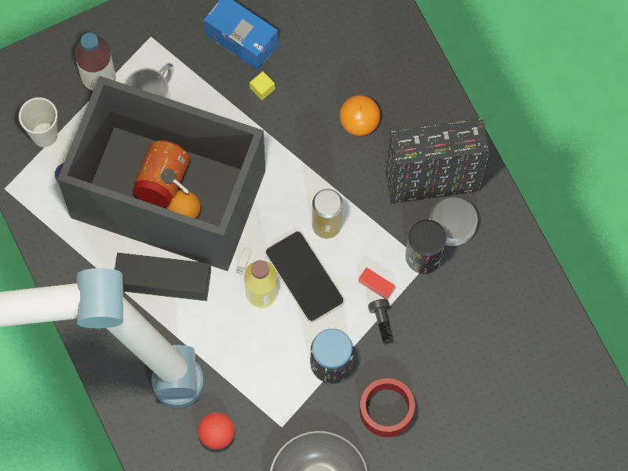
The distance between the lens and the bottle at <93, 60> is three hundred seventy-four centimetres.
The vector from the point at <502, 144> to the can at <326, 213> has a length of one hundred eighteen centimetres.
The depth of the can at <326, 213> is three hundred sixty-seven centimetres.
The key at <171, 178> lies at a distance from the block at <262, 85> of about twenty-seven centimetres.
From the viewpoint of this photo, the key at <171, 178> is three hundred seventy centimetres away.
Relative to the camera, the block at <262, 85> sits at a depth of three hundred eighty-four centimetres.
